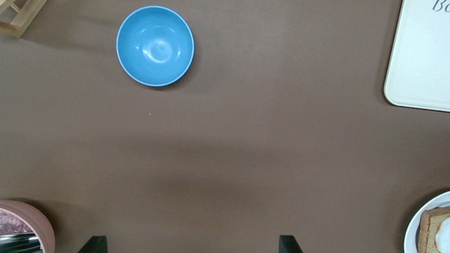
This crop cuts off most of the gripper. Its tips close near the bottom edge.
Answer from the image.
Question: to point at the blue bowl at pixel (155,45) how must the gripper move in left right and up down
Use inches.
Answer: 3.7 inches to the left, then 7.4 inches up

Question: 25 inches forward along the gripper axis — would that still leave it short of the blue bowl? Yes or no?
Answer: No

